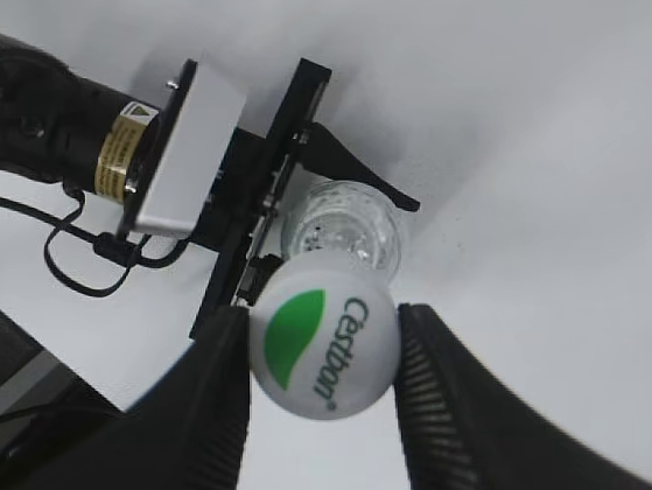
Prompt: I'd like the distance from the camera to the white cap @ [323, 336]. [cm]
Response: 10.9

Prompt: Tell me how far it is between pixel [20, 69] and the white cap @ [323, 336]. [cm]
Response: 22.2

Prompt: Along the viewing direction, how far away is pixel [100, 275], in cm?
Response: 38.4

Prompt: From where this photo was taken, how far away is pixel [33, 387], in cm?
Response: 81.3

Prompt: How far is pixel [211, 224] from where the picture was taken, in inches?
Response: 11.1

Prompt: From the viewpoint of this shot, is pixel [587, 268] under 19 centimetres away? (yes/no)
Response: no

